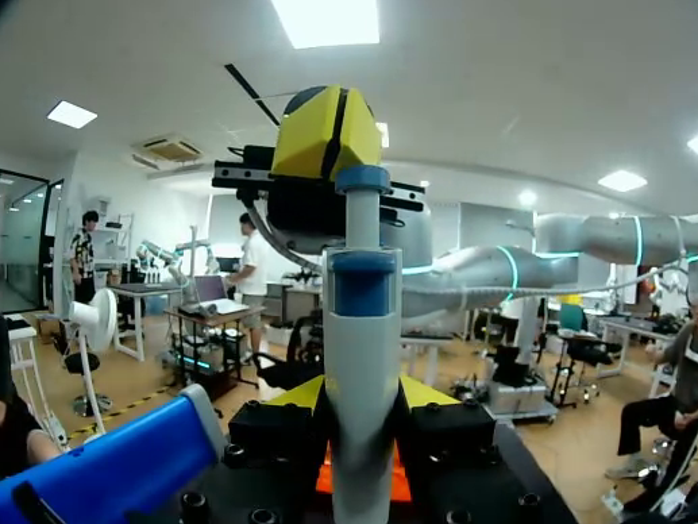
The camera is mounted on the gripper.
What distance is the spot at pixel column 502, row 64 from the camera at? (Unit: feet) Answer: ~4.7 feet
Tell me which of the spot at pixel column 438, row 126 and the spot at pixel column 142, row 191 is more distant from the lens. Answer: the spot at pixel column 142, row 191
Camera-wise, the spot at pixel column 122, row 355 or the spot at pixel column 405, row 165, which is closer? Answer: the spot at pixel column 122, row 355
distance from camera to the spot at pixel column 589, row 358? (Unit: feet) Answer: ~6.3 feet
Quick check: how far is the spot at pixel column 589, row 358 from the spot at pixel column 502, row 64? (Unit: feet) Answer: ~8.8 feet
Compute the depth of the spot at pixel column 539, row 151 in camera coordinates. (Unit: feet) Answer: ~8.6 feet
